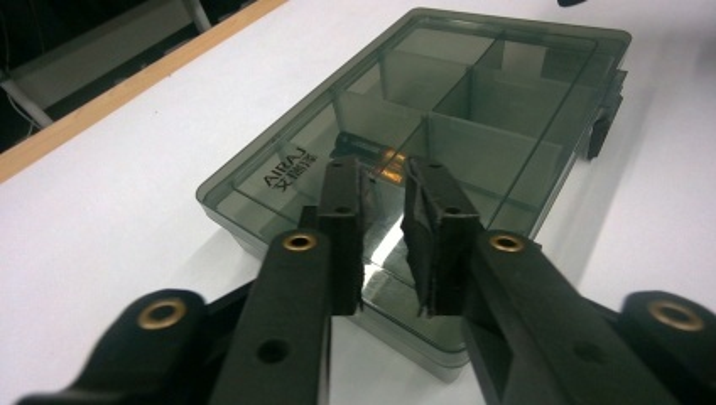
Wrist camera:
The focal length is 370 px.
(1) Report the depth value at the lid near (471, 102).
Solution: 21.4 centimetres.
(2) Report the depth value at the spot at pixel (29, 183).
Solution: 27.8 centimetres.
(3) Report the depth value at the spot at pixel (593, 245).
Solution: 16.8 centimetres.
